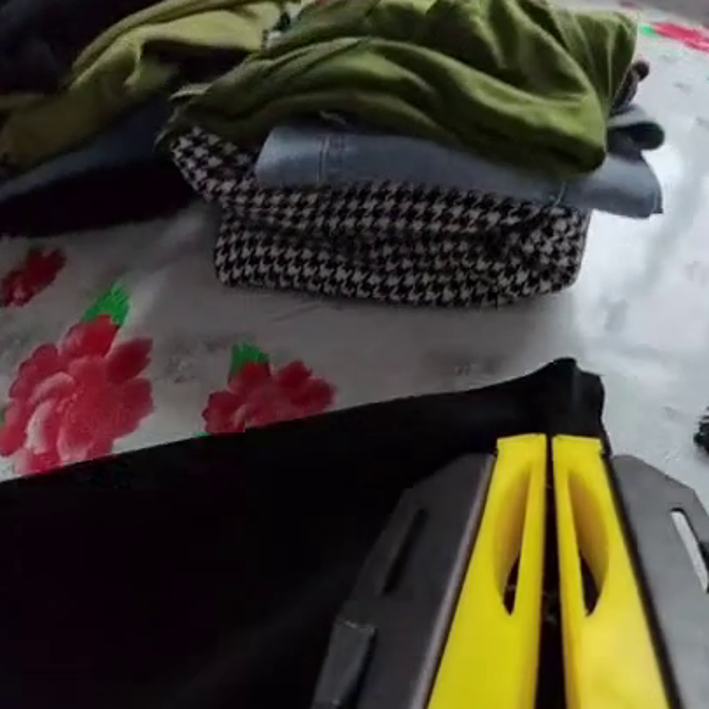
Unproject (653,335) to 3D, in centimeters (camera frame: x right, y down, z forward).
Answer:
(20.7, -2.0, 30.2)

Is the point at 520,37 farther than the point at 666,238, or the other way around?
the point at 666,238

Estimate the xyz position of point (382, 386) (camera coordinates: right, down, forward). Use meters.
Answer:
(0.017, 0.019, 0.305)

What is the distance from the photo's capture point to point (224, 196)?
0.310m

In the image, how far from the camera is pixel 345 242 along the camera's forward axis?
0.344m

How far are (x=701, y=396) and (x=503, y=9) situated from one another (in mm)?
274

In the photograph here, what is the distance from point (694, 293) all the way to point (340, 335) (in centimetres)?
27.3

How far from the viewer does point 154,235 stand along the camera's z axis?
0.439 metres

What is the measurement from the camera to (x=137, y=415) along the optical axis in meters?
0.322

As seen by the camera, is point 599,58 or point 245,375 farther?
point 245,375

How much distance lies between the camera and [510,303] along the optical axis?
33.3cm

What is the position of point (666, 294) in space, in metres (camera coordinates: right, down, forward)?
(0.232, -0.055, 0.325)

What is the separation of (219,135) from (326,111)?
0.242 feet

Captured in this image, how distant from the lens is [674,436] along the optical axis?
0.829 ft

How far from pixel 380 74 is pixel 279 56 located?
0.242ft

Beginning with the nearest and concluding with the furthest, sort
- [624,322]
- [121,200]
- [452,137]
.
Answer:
[452,137]
[624,322]
[121,200]

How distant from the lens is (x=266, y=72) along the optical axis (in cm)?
25.4

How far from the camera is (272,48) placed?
27.3 cm

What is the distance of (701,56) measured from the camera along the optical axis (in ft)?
2.311

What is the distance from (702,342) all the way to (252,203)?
0.323m

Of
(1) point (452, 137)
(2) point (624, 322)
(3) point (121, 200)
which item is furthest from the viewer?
(3) point (121, 200)

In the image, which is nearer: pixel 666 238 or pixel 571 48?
pixel 571 48

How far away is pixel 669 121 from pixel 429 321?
18.50 inches
